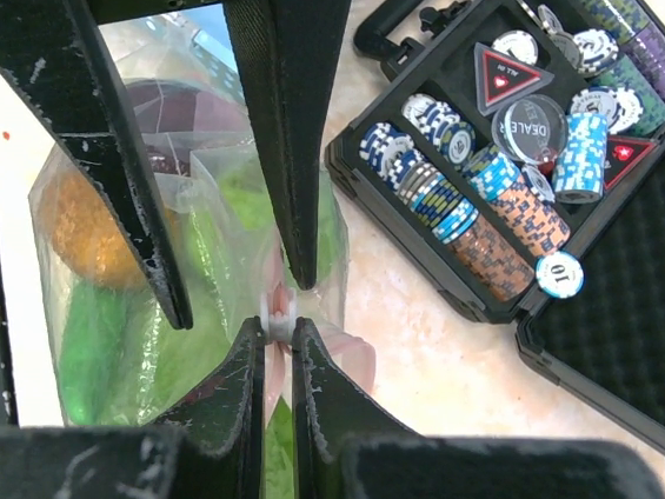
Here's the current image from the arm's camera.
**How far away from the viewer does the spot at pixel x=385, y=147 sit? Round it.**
Somewhere near 40cm.

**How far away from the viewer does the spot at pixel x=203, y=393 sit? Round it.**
Somewhere near 9cm.

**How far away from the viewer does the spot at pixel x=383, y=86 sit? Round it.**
Somewhere near 47cm.

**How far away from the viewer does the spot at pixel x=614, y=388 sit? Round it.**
Somewhere near 41cm.

